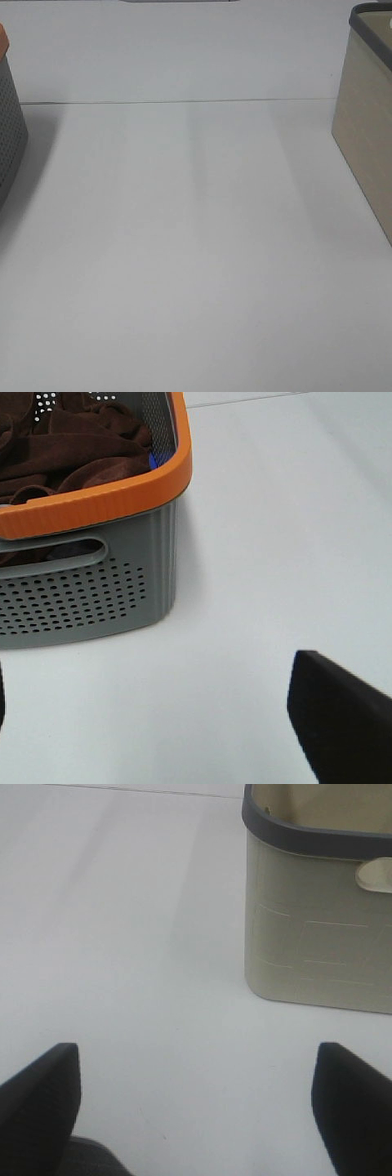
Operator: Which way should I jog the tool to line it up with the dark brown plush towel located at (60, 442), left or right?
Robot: left
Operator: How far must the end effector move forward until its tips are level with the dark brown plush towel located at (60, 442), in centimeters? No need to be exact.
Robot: 35 cm
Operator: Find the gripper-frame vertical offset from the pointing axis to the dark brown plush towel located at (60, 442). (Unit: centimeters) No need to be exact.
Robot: up 5 cm
